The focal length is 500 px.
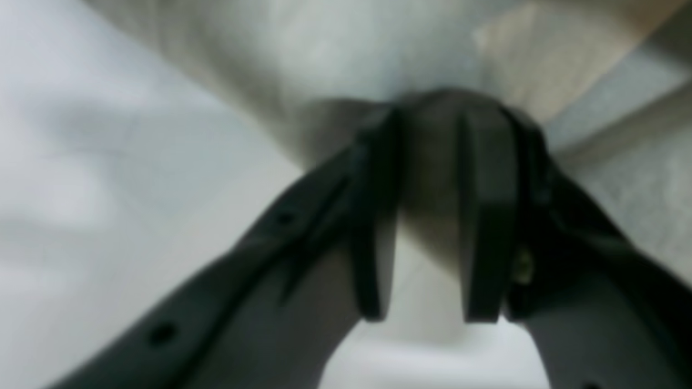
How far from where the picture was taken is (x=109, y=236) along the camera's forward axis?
0.447 ft

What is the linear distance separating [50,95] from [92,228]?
33 mm

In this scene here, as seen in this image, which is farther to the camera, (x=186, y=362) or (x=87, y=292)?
(x=87, y=292)

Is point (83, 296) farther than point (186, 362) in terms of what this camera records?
Yes

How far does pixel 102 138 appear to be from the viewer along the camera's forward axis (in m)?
0.13

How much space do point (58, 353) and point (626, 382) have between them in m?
0.15

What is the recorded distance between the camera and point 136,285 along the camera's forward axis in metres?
0.14

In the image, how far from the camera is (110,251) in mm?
138

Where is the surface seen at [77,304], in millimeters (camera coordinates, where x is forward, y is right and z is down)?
(145, -68, 28)

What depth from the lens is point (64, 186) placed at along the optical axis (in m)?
0.13

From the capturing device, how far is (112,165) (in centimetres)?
13.0

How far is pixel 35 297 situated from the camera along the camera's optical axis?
147 millimetres

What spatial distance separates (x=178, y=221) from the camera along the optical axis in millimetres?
133

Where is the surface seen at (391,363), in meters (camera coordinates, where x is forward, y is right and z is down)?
(0.130, 0.012, 0.044)

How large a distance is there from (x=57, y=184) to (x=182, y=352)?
89 mm
